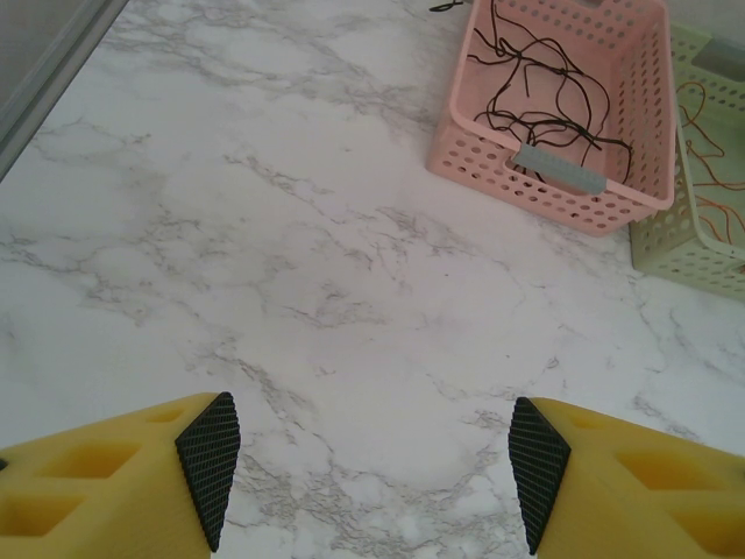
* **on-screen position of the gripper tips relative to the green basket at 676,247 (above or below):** Below.
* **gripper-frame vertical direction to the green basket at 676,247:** Down.
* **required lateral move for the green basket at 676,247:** Right.
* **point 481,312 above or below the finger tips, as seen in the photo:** Above.
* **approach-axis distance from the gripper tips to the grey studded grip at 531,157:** 29.9 cm.
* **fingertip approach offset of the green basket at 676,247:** 29.6 cm.
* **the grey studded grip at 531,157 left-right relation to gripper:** Right.
